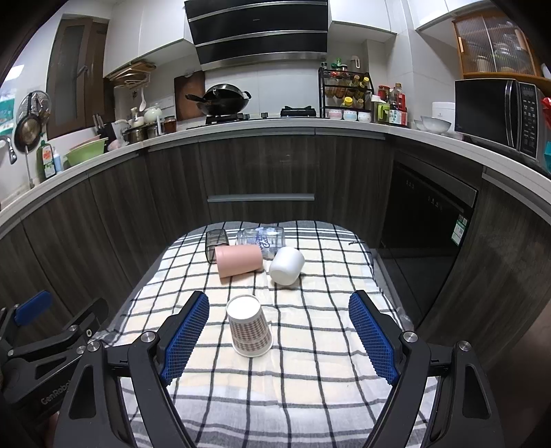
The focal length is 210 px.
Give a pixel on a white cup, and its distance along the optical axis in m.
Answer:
(286, 265), 0.432 m

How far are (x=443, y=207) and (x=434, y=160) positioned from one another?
17.0 cm

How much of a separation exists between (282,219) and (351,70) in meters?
1.117

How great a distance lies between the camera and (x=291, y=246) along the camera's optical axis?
588 millimetres

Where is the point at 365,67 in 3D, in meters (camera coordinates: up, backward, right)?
(1.123, -0.977, 0.574)

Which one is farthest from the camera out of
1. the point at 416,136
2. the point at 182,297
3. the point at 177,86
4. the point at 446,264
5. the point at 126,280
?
the point at 177,86

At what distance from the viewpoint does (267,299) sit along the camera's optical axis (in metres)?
0.423

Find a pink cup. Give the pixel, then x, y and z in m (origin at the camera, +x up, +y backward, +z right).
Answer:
[239,260], at (-0.051, -0.465, -0.087)

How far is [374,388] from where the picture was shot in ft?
0.768

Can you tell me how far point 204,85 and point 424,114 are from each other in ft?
4.813

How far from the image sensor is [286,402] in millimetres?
237

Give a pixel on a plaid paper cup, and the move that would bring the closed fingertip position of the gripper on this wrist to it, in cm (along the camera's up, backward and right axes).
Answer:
[249, 327], offset (-9.2, -15.2, -4.3)

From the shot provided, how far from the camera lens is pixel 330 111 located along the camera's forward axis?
1.071m

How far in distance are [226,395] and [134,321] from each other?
263 millimetres

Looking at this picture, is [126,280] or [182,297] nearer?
[182,297]

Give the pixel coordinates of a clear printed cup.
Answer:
(262, 237)

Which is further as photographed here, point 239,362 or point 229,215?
point 229,215

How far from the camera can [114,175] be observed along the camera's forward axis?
0.784m

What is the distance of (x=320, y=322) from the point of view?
0.367m

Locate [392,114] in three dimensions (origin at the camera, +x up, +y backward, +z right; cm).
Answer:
(62.2, -83.3, 57.8)

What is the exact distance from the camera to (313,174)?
1010 mm

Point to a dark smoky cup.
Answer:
[215, 241]
